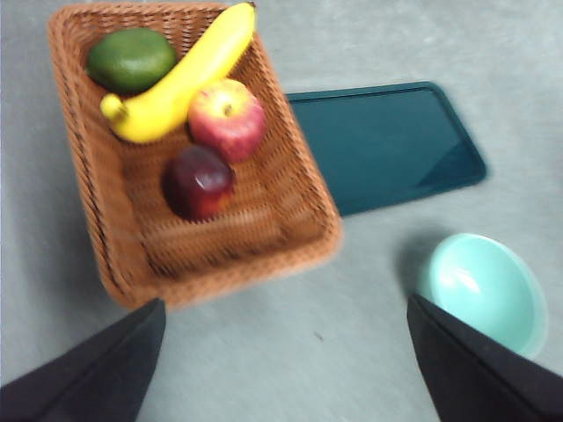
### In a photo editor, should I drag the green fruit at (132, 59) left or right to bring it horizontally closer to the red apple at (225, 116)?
right

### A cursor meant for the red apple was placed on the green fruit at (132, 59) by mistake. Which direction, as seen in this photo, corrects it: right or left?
right

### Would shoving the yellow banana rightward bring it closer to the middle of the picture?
yes

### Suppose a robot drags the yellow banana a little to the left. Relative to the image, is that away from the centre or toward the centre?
away from the centre

